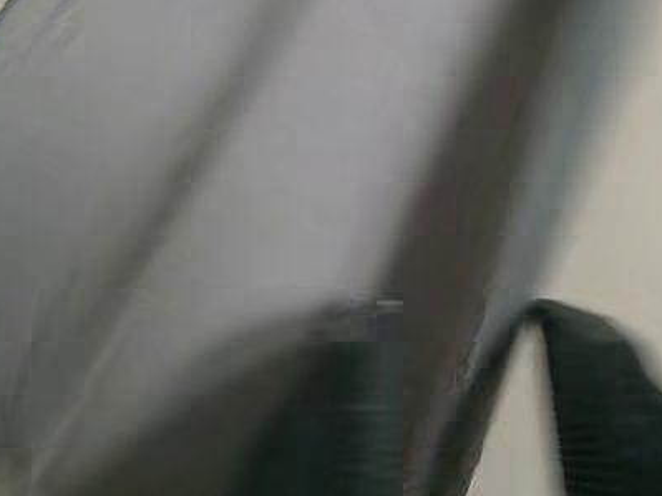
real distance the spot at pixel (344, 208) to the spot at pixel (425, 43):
4.0 cm.
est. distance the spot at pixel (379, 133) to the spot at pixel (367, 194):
1.3 cm.
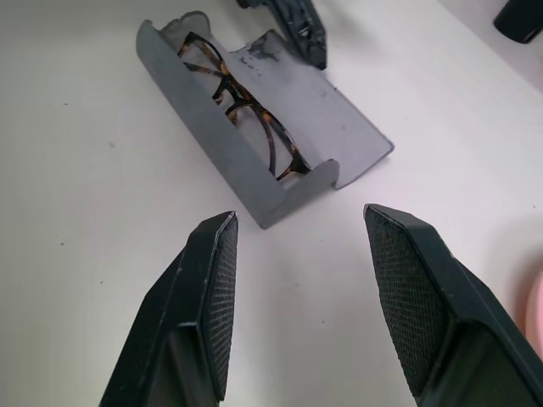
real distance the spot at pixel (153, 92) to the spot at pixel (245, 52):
7.8 cm.
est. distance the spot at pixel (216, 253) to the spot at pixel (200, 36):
21.9 cm.
